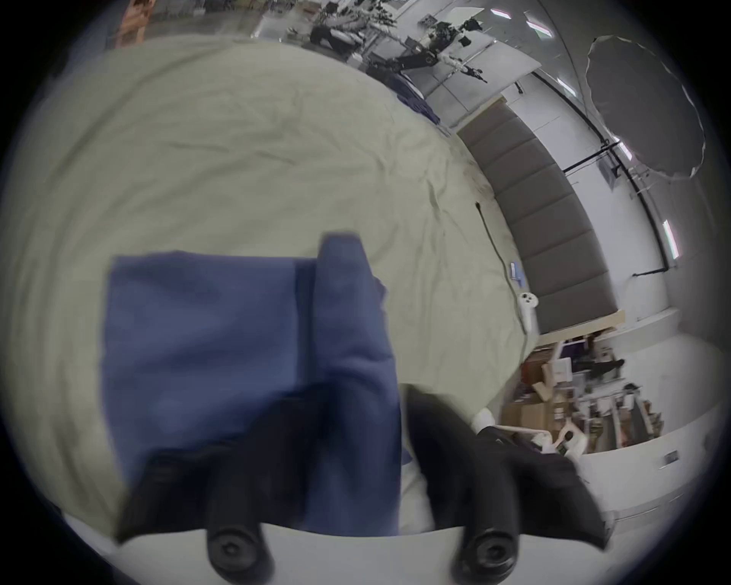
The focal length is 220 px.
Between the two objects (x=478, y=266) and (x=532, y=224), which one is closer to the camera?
(x=478, y=266)

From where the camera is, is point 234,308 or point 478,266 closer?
point 234,308

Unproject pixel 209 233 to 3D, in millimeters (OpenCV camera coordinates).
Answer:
(-132, -50, 147)

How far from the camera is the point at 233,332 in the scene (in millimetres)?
115

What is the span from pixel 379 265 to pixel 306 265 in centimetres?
10.1

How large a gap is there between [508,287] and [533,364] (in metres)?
1.656

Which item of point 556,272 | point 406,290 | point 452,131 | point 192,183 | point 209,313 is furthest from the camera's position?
point 452,131

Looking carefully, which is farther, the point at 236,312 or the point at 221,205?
the point at 221,205

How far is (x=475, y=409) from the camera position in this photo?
28.7 cm

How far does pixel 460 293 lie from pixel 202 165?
398 mm

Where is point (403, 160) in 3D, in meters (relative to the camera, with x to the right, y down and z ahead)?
(0.077, -0.270, 0.384)

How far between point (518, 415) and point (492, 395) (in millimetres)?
1403

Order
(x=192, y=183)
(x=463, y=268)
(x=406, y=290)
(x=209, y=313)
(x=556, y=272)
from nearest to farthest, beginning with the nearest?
(x=209, y=313)
(x=192, y=183)
(x=406, y=290)
(x=463, y=268)
(x=556, y=272)

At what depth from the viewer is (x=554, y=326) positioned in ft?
2.066

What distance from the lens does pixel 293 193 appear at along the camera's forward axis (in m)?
0.209

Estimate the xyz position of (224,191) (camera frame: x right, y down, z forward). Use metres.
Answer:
(-0.135, -0.098, 0.164)

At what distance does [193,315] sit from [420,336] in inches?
9.05

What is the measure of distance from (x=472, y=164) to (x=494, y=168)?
12.6cm

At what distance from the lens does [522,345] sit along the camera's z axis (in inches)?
18.83

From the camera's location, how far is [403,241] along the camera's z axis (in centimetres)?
29.0

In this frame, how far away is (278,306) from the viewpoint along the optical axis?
0.140 meters

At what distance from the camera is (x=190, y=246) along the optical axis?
13.5 cm

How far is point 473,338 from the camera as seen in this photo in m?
0.328
